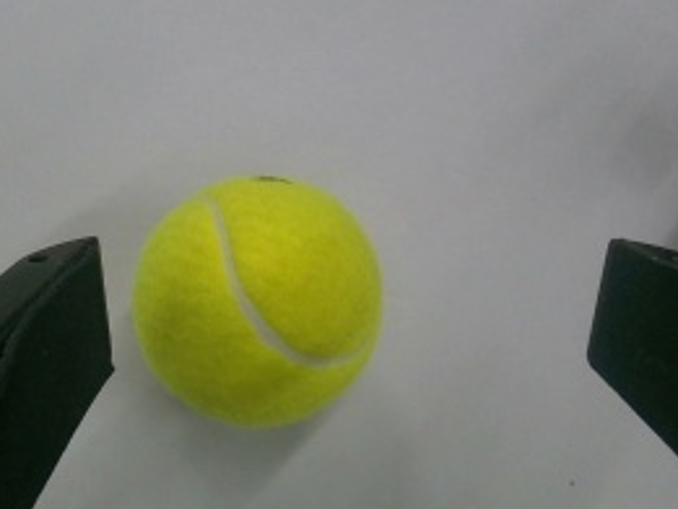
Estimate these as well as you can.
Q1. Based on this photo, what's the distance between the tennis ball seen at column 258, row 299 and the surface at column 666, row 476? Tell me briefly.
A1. I'd say 7.3 inches.

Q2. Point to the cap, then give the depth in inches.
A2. I can't see the cap here.

